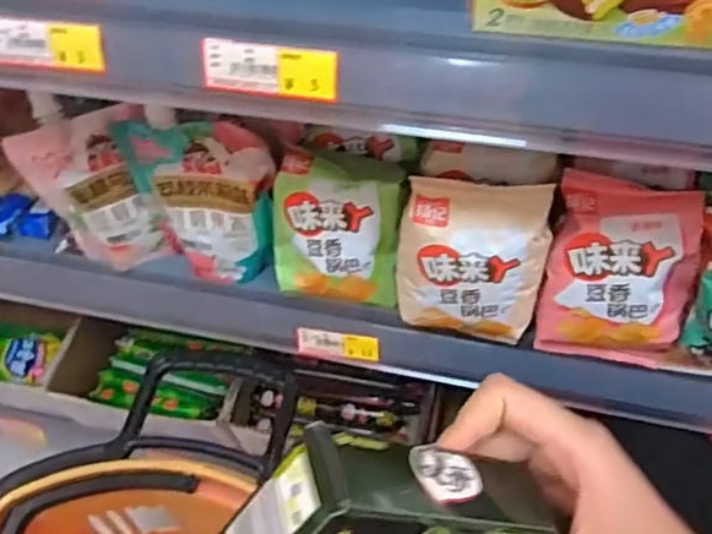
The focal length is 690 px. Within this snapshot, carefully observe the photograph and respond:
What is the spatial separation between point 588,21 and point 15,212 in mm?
525

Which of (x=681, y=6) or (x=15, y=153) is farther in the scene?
(x=15, y=153)

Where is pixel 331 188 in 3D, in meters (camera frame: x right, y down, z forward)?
(-0.017, -0.055, 0.480)

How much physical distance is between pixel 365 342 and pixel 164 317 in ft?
0.610

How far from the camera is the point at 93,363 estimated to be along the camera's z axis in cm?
83.3

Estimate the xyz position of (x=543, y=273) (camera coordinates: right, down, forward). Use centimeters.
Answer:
(12.8, 0.5, 47.0)

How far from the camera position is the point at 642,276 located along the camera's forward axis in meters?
0.441

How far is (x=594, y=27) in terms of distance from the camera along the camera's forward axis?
0.299 m

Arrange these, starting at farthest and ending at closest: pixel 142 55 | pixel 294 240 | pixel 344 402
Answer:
pixel 344 402, pixel 294 240, pixel 142 55

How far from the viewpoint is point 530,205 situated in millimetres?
433

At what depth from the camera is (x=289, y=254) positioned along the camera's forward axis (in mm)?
526

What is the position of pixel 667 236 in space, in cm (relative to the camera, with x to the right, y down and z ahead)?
(19.8, -1.9, 43.3)

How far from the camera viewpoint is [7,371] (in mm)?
855

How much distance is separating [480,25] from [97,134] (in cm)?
31.2

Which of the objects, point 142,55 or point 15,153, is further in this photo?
point 15,153

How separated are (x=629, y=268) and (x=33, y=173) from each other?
16.47 inches

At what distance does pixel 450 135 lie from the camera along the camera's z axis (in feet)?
1.131

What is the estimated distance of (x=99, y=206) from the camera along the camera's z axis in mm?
540

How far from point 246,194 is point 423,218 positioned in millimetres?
143

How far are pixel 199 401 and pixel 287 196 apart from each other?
0.395 m

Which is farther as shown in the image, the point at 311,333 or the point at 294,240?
the point at 311,333

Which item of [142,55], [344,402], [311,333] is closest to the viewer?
[142,55]

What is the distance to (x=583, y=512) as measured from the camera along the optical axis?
24.9cm
